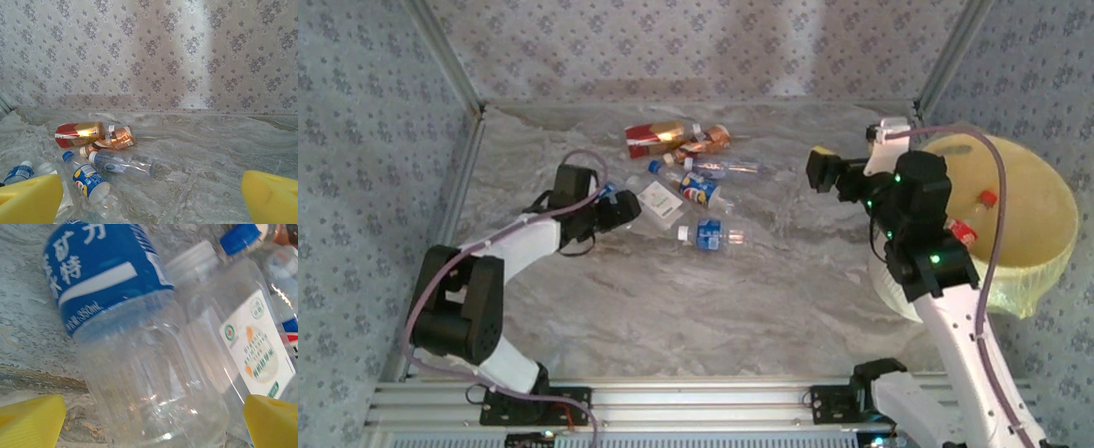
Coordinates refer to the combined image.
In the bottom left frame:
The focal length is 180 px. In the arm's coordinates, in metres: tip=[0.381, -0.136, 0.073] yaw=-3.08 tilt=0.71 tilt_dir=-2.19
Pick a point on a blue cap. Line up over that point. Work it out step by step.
Blue cap: at (240, 233)
Spot straight below the gripper: (119, 386)
Error right in the image ≈ 0.091 m
Error up in the image ≈ 0.128 m
Image right, in the arm's axes = (cos(yaw), sin(yaw)) = (cos(-3.08), sin(-3.08)) = (-0.998, -0.062)
Image up, in the arm's axes = (-sin(yaw), cos(yaw)) = (0.062, -0.998)
Move = error right * image right + error up * image up = 0.091 * (-0.998, -0.062) + 0.128 * (0.062, -0.998) = (-0.083, -0.133) m
New position = tip + move = (0.381, -0.136) + (-0.083, -0.133) = (0.298, -0.269) m
Distance to move = sqrt((-0.083)^2 + (-0.133)^2) = 0.157 m
Lined up before the move (within 0.02 m)? 0.157 >= 0.02, so no
